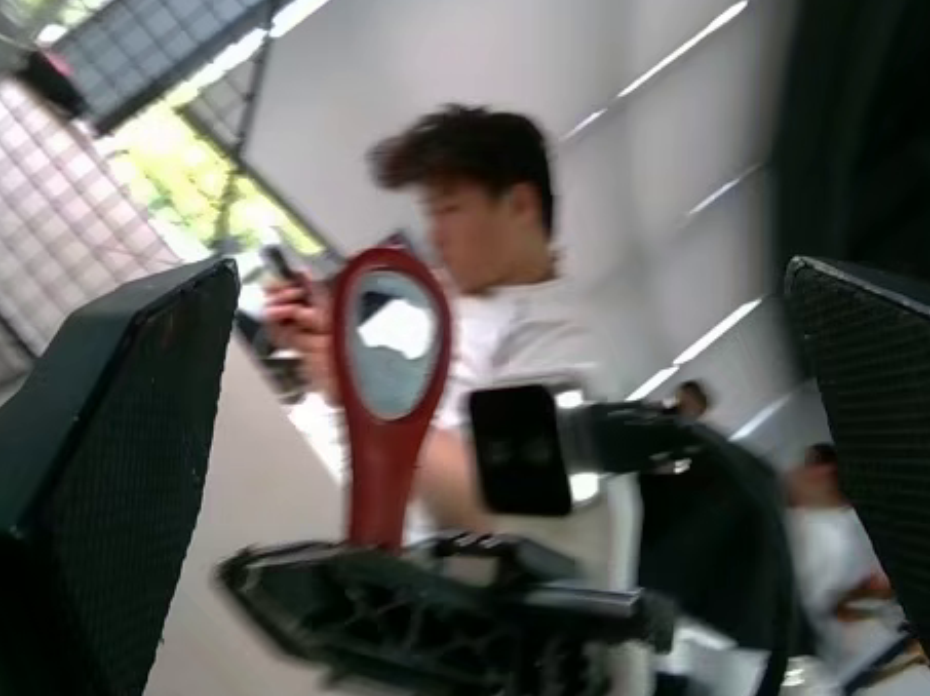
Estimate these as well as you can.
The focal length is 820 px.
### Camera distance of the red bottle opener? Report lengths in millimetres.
Around 207 millimeters.

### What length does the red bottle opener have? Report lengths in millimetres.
Around 76 millimeters.

